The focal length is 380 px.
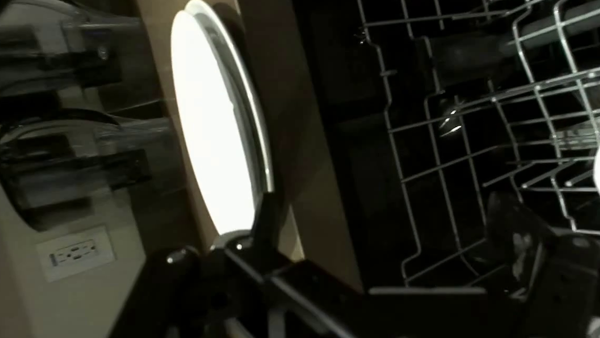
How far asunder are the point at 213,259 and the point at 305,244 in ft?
0.52

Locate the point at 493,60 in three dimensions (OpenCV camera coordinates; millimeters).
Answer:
(214, -120, 418)

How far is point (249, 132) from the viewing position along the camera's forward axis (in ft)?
0.77

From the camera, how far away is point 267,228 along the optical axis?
128mm

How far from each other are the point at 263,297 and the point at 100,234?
0.81m

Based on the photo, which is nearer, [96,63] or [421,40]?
[421,40]

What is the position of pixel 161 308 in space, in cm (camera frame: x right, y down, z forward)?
(-3.1, 3.2, 8.9)

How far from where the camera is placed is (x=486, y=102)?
0.45m

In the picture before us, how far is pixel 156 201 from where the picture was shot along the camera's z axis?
827mm

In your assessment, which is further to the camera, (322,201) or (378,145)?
(378,145)

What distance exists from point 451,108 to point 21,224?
30.85 inches

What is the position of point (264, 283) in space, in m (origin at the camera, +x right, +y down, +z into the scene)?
(-0.009, 0.028, 0.095)

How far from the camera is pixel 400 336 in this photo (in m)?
0.07

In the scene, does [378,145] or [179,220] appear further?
[179,220]

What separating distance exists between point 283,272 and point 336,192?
0.19 m

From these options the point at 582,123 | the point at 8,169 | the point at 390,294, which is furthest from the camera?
the point at 8,169

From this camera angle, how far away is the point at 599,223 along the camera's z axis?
398 millimetres

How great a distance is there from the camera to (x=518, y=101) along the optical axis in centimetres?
41.7

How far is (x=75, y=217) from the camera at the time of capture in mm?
691

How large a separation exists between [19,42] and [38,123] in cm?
14.4

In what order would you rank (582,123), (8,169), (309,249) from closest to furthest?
(309,249), (582,123), (8,169)

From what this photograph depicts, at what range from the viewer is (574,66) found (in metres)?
0.35

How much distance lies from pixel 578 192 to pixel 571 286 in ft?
1.28
